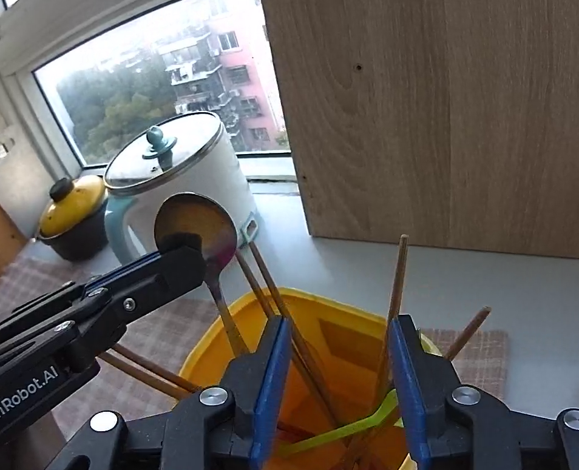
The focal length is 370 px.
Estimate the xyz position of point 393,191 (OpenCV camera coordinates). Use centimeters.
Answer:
(11.0, -4.7, 38.4)

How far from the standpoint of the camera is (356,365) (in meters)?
0.258

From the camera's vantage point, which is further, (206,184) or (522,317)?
(206,184)

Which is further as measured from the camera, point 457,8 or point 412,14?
point 412,14

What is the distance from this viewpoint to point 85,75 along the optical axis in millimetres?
615

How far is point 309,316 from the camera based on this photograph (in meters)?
0.243

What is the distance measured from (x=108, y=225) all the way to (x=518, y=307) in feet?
1.462

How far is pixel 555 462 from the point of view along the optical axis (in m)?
0.054

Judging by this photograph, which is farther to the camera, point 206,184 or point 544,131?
point 206,184

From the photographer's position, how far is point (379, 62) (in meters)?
0.308

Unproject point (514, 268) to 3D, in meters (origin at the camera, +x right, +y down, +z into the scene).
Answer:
(0.242, 0.038, 0.351)

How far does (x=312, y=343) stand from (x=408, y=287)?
0.519 ft

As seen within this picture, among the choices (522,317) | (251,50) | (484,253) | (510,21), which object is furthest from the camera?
(251,50)

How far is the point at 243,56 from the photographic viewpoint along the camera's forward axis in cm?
49.0

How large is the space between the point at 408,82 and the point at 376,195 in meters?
0.133

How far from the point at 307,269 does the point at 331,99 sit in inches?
7.71

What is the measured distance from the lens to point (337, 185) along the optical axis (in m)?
0.411

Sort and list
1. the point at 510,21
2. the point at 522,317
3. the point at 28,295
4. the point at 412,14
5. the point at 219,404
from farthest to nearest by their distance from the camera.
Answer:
the point at 28,295, the point at 522,317, the point at 412,14, the point at 510,21, the point at 219,404

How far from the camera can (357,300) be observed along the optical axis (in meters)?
0.385

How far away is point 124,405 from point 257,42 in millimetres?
486

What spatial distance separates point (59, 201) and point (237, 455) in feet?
2.051

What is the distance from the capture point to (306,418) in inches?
11.88

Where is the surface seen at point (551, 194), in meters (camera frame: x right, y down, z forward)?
(0.258, -0.040, 0.303)
